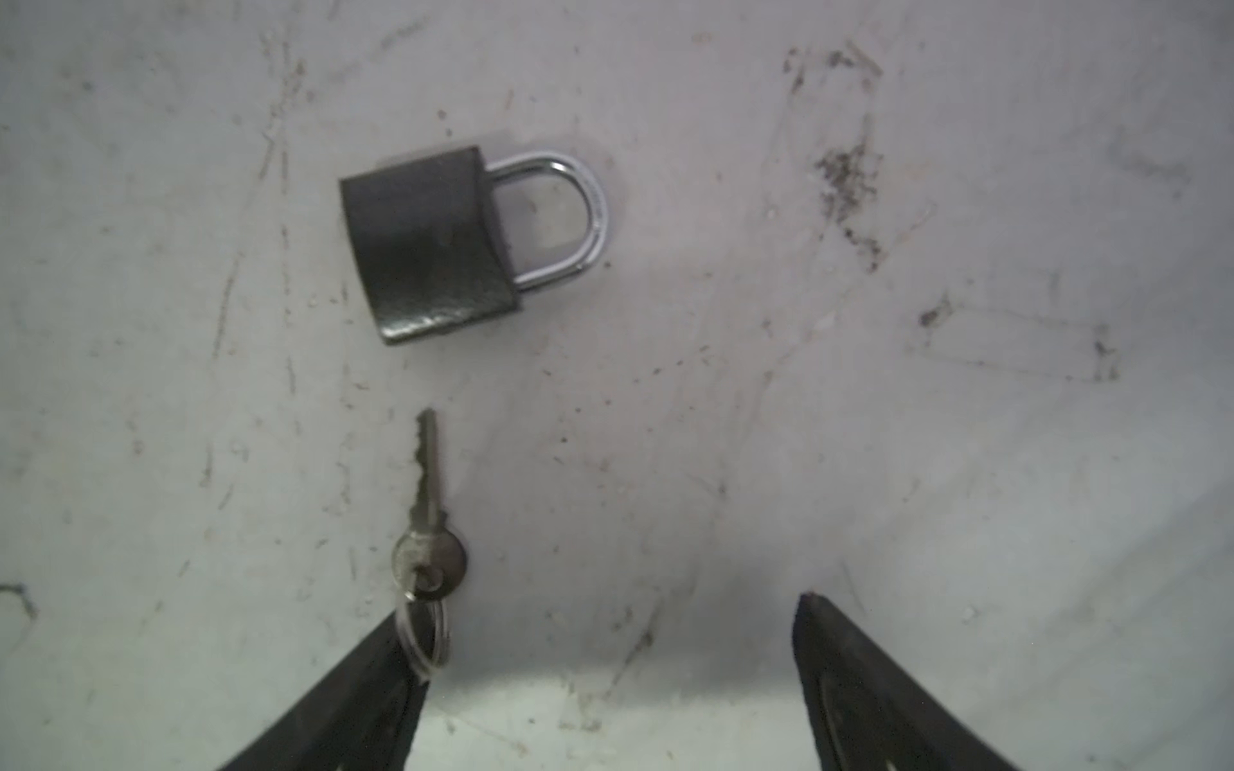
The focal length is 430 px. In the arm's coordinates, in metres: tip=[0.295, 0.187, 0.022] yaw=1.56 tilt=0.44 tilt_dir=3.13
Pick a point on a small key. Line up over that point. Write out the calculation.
Small key: pixel (427, 507)
Spot straight below the gripper: (605, 601)
Offset right in the picture ≈ -0.040 m
Offset up in the picture ≈ 0.022 m
Picture right, in the arm's axes = (cos(yaw), sin(yaw)) = (cos(1.56), sin(1.56)) = (0.011, 1.000)
Picture up, in the arm's axes = (-sin(yaw), cos(yaw)) = (-1.000, 0.011)
Move = offset right · picture right + offset up · picture up = -0.040 · (0.011, 1.000) + 0.022 · (-1.000, 0.011) = (-0.022, -0.040) m
Goal = tip + move = (0.295, 0.187) + (-0.022, -0.040) = (0.273, 0.147) m
Distance to move = √((-0.022)² + (-0.040)²) = 0.046 m
Lined up before moving (within 0.02 m)? 0.046 ≥ 0.02, so no
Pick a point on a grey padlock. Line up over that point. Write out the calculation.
Grey padlock: pixel (427, 245)
Spot straight below the gripper: (605, 601)
Offset right in the picture ≈ -0.034 m
Offset up in the picture ≈ 0.075 m
Picture right, in the arm's axes = (cos(yaw), sin(yaw)) = (cos(1.56), sin(1.56)) = (0.011, 1.000)
Picture up, in the arm's axes = (-sin(yaw), cos(yaw)) = (-1.000, 0.011)
Move = offset right · picture right + offset up · picture up = -0.034 · (0.011, 1.000) + 0.075 · (-1.000, 0.011) = (-0.075, -0.033) m
Goal = tip + move = (0.295, 0.187) + (-0.075, -0.033) = (0.220, 0.154) m
Distance to move = √((-0.075)² + (-0.033)²) = 0.082 m
Lined up before moving (within 0.02 m)? 0.082 ≥ 0.02, so no
